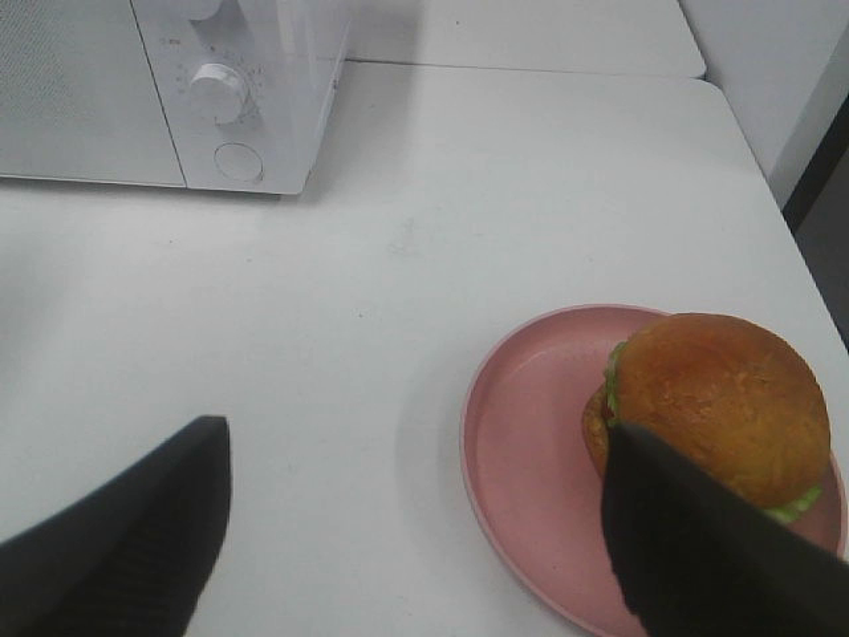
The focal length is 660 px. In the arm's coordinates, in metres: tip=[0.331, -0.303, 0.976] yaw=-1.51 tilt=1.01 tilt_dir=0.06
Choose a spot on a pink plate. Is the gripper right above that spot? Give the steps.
Pink plate: at (532, 478)
Going straight down, the gripper lands: below the image
Gap right in the image: about 0.067 m
Gap up in the image: about 0.089 m
Image right, in the arm's axes = (cos(yaw), sin(yaw)) = (cos(-1.51), sin(-1.51)) = (0.061, -0.998)
Image up, in the arm's axes = (-sin(yaw), cos(yaw)) = (0.998, 0.061)
Move = gap right * image right + gap up * image up = 0.067 * (0.061, -0.998) + 0.089 * (0.998, 0.061) = (0.093, -0.061) m
Target = tip + move = (0.331, -0.303) + (0.093, -0.061) = (0.424, -0.364) m
Length of the move = sqrt(0.093^2 + (-0.061)^2) = 0.111 m
Lined up (within 0.02 m)? 0.111 >= 0.02, so no
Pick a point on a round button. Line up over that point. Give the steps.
Round button: at (236, 159)
Going straight down, the gripper lands: below the image
Gap right in the image: about -0.132 m
Gap up in the image: about 0.339 m
Image right, in the arm's axes = (cos(yaw), sin(yaw)) = (cos(-1.51), sin(-1.51)) = (0.061, -0.998)
Image up, in the arm's axes = (-sin(yaw), cos(yaw)) = (0.998, 0.061)
Move = gap right * image right + gap up * image up = -0.132 * (0.061, -0.998) + 0.339 * (0.998, 0.061) = (0.330, 0.152) m
Target = tip + move = (0.331, -0.303) + (0.330, 0.152) = (0.661, -0.151) m
Length of the move = sqrt(0.330^2 + 0.152^2) = 0.363 m
Lined up to begin with (within 0.02 m)? 0.363 >= 0.02, so no
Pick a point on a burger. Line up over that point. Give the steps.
Burger: at (714, 384)
Going straight down, the gripper lands: below the image
Gap right in the image: about 0.132 m
Gap up in the image: about 0.096 m
Image right, in the arm's axes = (cos(yaw), sin(yaw)) = (cos(-1.51), sin(-1.51)) = (0.061, -0.998)
Image up, in the arm's axes = (-sin(yaw), cos(yaw)) = (0.998, 0.061)
Move = gap right * image right + gap up * image up = 0.132 * (0.061, -0.998) + 0.096 * (0.998, 0.061) = (0.104, -0.126) m
Target = tip + move = (0.331, -0.303) + (0.104, -0.126) = (0.435, -0.429) m
Length of the move = sqrt(0.104^2 + (-0.126)^2) = 0.163 m
Lined up to begin with (within 0.02 m)? 0.163 >= 0.02, so no
